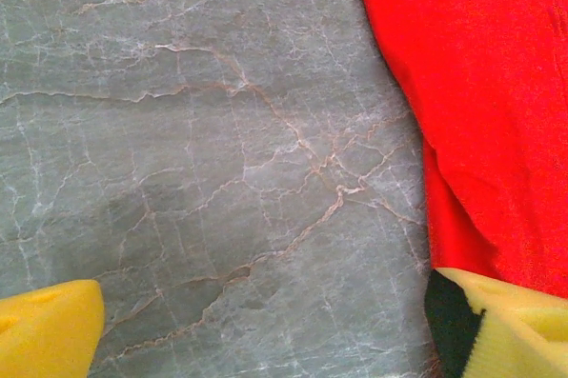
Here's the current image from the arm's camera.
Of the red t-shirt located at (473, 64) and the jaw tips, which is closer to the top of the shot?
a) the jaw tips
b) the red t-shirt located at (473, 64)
b
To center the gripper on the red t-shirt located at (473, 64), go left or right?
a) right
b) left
a
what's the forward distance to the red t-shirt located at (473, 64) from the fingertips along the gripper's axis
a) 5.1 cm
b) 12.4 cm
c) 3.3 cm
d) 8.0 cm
b
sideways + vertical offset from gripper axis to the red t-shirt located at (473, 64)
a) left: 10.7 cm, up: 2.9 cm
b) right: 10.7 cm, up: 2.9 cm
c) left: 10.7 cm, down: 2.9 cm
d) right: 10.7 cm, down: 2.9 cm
b
